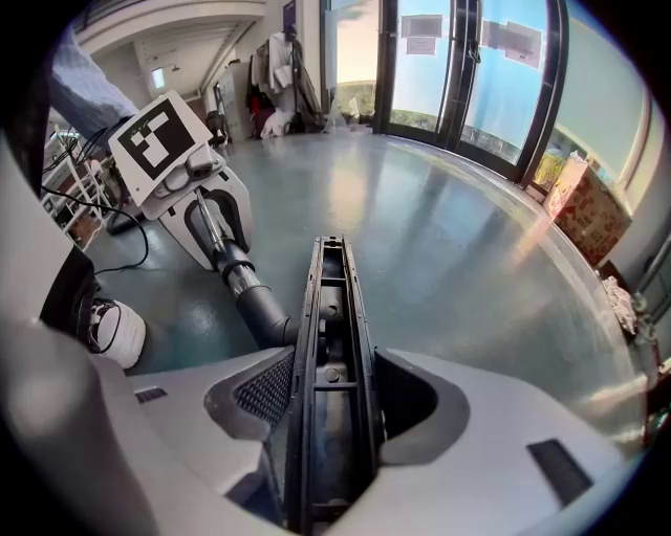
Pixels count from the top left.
Say which is more distant from the camera: the point at (464, 220) or the point at (420, 294).
The point at (464, 220).

Depth to the point at (331, 227), please. Report lengths in inches. Roughly is fine.
Maybe 14 inches.

Estimate the distance between the camera and the point at (463, 207). Report lengths in inches. Roughly is fine.
18 inches, roughly.

Pick the nearer of the point at (329, 166) and the point at (371, 236).
The closer one is the point at (371, 236).

The point at (437, 269): less than 5.2 inches from camera?
no

How far apart are the point at (420, 294) and the point at (437, 269) in real space, point to point? Report lengths in inches. Roughly is fine.
Around 3 inches, point to point.

